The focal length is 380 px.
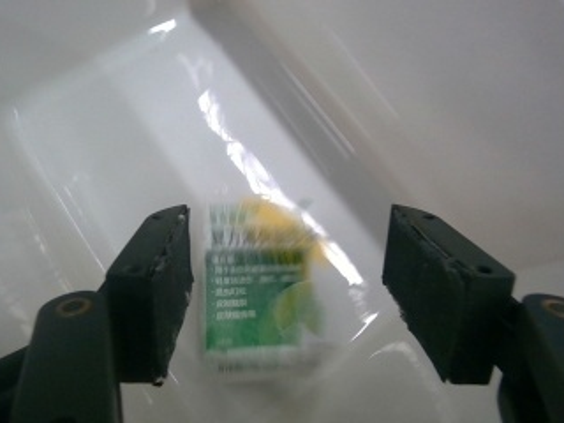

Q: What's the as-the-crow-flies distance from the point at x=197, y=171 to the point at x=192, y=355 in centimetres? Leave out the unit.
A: 9.7
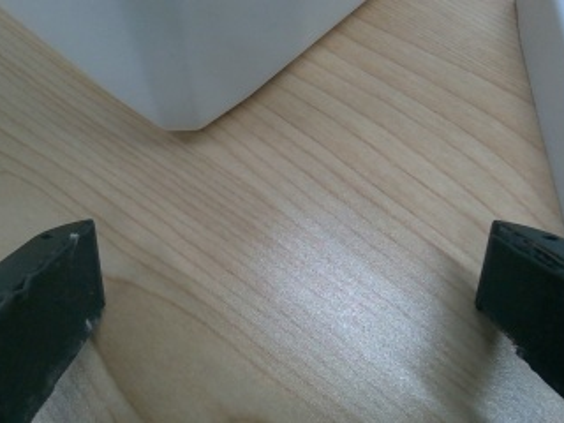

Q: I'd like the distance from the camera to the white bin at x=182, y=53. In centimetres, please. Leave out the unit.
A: 7.6
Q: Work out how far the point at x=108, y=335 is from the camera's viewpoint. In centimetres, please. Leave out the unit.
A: 9.1
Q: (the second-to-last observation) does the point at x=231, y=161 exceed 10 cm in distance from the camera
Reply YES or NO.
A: YES
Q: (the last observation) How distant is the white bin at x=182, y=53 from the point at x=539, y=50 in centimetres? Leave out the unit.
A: 12.2
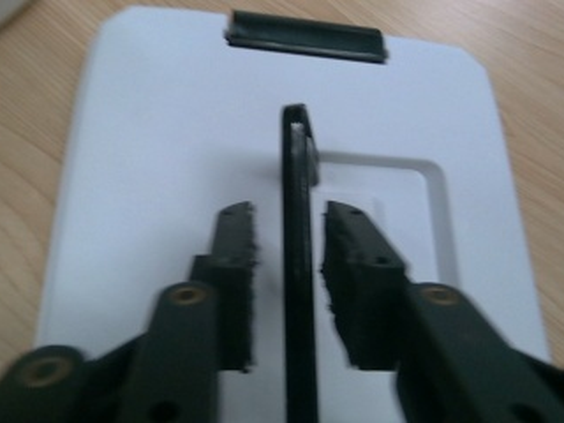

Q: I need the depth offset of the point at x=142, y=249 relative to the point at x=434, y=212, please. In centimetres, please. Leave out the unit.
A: -4.0
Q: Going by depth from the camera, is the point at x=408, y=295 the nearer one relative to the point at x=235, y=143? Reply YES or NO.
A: YES
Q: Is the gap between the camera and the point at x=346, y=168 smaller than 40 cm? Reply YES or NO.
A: YES
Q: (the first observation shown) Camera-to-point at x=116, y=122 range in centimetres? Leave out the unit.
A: 21.3
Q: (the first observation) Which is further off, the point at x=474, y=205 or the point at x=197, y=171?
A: point at x=197, y=171
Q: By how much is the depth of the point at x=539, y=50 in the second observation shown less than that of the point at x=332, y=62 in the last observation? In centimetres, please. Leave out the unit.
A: 4.0
